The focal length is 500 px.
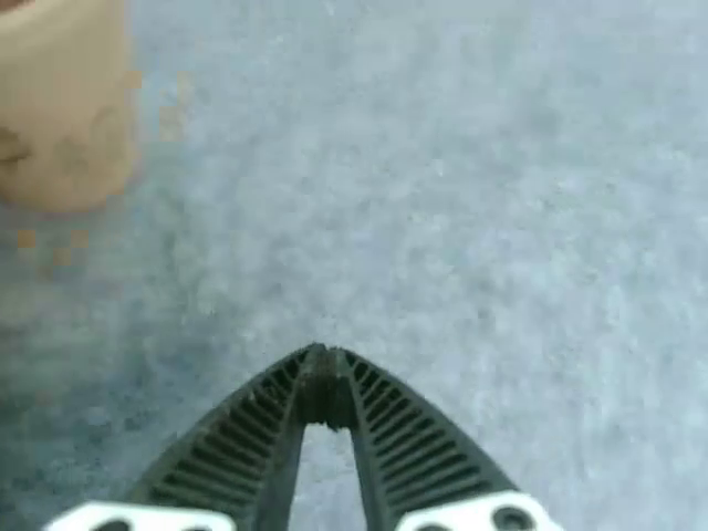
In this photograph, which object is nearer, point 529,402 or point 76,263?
point 76,263

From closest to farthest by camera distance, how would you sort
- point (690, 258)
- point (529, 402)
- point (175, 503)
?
point (175, 503), point (529, 402), point (690, 258)

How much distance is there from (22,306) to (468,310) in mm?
144

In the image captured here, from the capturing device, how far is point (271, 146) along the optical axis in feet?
0.588

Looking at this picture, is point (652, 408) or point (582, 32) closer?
point (652, 408)

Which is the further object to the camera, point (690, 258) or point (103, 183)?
point (690, 258)

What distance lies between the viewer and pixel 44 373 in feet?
0.469

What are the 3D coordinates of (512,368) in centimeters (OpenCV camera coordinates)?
(5.5, 3.8, 18.6)

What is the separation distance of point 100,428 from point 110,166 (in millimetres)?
76

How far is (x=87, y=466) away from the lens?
14.1cm

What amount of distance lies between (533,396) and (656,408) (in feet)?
0.183

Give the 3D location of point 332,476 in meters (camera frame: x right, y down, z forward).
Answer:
(-0.011, 0.066, 0.158)

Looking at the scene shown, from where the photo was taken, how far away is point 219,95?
17.8 centimetres

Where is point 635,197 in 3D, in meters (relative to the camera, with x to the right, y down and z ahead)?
(0.120, -0.031, 0.224)

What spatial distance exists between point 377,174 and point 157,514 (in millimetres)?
142

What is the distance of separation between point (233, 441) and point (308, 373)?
24mm

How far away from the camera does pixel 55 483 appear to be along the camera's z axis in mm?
137

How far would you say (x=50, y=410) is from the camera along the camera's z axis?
0.141 meters

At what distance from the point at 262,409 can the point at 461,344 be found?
99 mm

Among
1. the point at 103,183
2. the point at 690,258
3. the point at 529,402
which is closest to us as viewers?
the point at 103,183

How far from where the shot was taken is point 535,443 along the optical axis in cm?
18.1

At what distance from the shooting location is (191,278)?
0.161 meters

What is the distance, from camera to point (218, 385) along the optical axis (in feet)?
0.508
